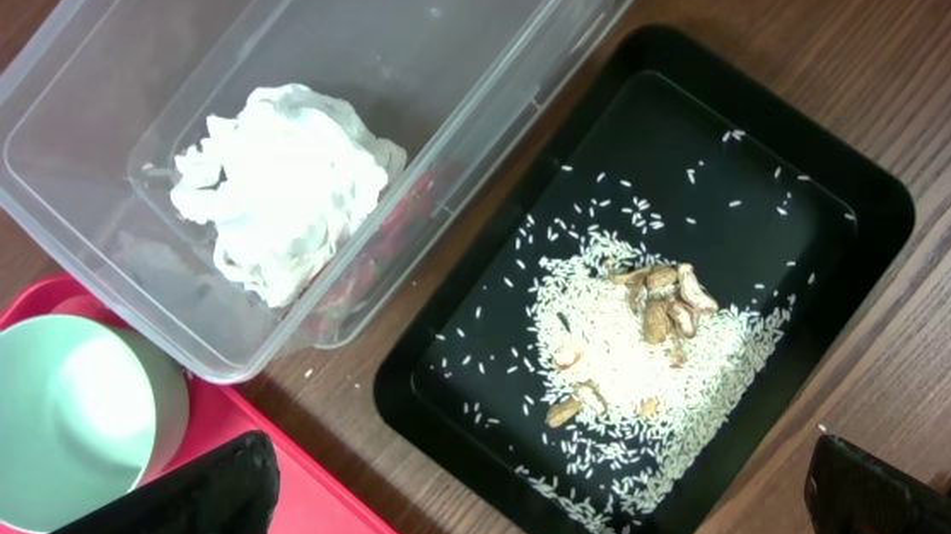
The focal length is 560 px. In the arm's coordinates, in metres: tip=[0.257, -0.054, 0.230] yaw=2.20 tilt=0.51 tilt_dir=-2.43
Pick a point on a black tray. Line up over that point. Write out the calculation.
Black tray: at (670, 98)
Spot straight below the gripper: (560, 348)
Error right in the picture ≈ 0.066 m
Error up in the picture ≈ 0.152 m
Picture right, in the arm's axes = (cos(yaw), sin(yaw)) = (cos(2.20), sin(2.20)) = (-0.589, 0.808)
Picture up, in the arm's axes = (-sin(yaw), cos(yaw)) = (-0.808, -0.589)
Move = error right × picture right + error up × picture up = 0.066 × (-0.589, 0.808) + 0.152 × (-0.808, -0.589) = (-0.162, -0.036) m
Target = tip + move = (0.257, -0.054) + (-0.162, -0.036) = (0.095, -0.090) m
Distance to move = √((-0.162)² + (-0.036)²) = 0.166 m
Lined up already (within 0.02 m)? 0.166 ≥ 0.02, so no
